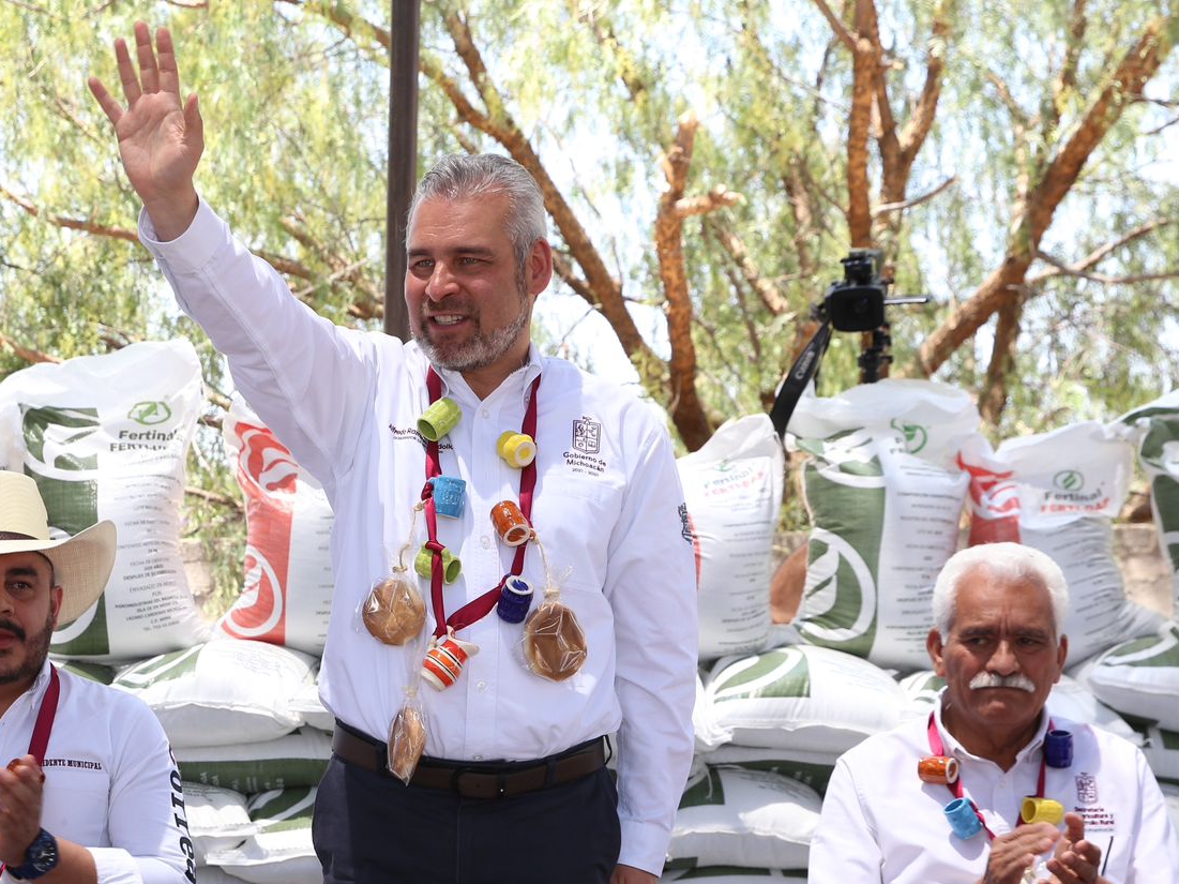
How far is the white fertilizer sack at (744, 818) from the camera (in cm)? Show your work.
Edges: (676, 817), (819, 817)
Physical size ≈ 30.1 cm
Size in the image = 819 − 676 = 143 px
Focal length ≈ 1600 px
Depth = focal length × physical size / size in the image = 1600 × 30.1 / 143 = 336.8 cm
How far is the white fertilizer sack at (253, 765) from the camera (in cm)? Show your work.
Edges: (181, 777), (331, 751)
Physical size ≈ 32.7 cm
Size in the image = √((331 − 181)² + (777 − 751)²) = 152 px
Depth = focal length × physical size / size in the image = 1600 × 32.7 / 152 = 344.2 cm
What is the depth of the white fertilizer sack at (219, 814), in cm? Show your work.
Edges: (187, 782), (205, 855)
Physical size ≈ 15.8 cm
Size in the image = √((205 − 187)² + (855 − 782)²) = 75 px
Depth = focal length × physical size / size in the image = 1600 × 15.8 / 75 = 337.1 cm
